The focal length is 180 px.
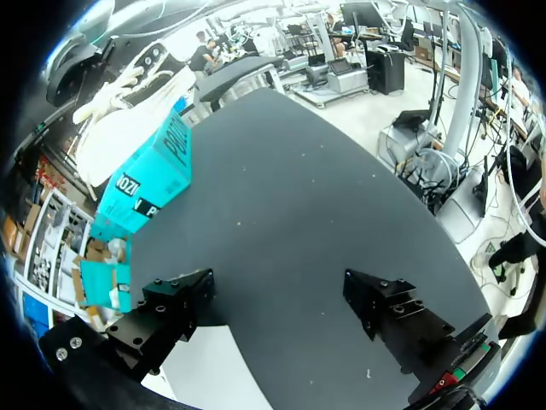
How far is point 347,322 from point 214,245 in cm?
25.4

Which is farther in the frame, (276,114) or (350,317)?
(276,114)

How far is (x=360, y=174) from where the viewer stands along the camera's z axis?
0.933 feet

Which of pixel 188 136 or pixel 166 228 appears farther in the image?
pixel 188 136

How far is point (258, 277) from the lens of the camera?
256mm

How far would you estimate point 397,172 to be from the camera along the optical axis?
0.878m

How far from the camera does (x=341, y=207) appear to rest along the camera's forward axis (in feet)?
0.879

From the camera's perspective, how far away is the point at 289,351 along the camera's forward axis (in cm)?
18.6

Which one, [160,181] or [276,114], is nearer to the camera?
[160,181]

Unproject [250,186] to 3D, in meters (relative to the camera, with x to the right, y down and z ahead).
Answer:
(-0.056, -0.048, 0.355)

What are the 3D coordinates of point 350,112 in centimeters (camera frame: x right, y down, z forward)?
(71.7, -98.1, 151.1)

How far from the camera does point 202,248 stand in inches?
12.59

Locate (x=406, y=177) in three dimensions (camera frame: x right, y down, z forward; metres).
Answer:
(0.747, -0.194, 0.848)

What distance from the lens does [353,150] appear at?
316 mm

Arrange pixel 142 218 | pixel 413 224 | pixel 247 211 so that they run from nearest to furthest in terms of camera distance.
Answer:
pixel 413 224
pixel 247 211
pixel 142 218

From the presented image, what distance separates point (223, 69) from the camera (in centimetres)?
156.9

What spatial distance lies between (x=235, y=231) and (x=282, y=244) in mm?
94

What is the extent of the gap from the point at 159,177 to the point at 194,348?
38.8 centimetres

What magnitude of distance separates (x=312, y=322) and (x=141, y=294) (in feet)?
1.347

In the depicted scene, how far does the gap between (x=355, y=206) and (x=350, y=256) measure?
0.080 m

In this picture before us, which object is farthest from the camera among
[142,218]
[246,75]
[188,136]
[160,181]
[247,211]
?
[246,75]

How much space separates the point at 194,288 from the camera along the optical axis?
0.253ft

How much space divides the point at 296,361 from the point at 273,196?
271 millimetres
